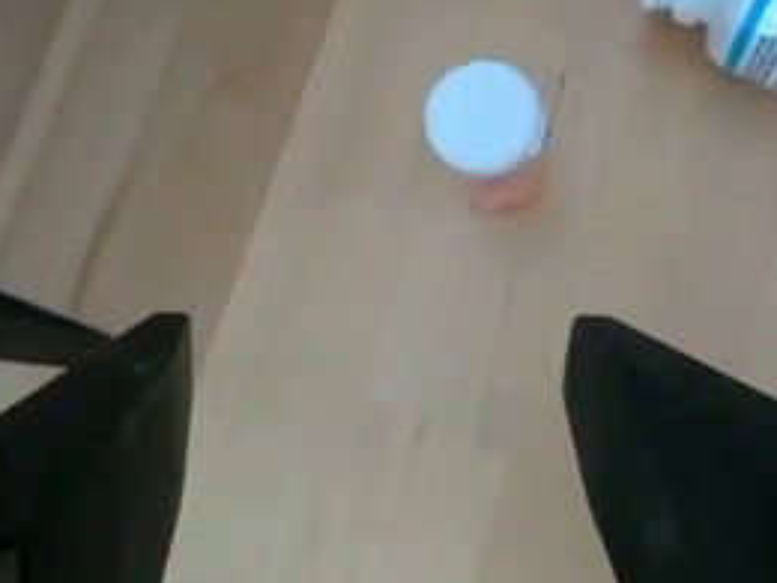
need width of the white cap at pixel 488,127
Tell me briefly.

That'd be about 2.7 cm.

At what distance from the camera does the white cap at pixel 488,127 appear? Tell me briefly.

21.9 cm.

